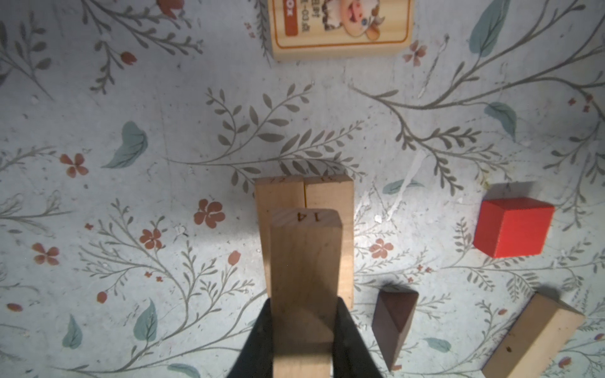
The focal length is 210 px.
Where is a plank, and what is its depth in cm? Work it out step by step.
Location: (305, 230)
Endpoints: (272, 293), (336, 293)
Size in pixels = 336 − 272 = 64 px
True size ≈ 2.3 cm
Depth = focal length × true size ÷ size in pixels = 210 × 2.3 ÷ 64 = 7.5 cm
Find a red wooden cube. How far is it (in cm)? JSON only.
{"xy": [513, 223], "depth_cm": 11.8}
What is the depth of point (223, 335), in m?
0.14
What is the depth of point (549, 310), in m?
0.14
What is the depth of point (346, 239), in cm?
11.4
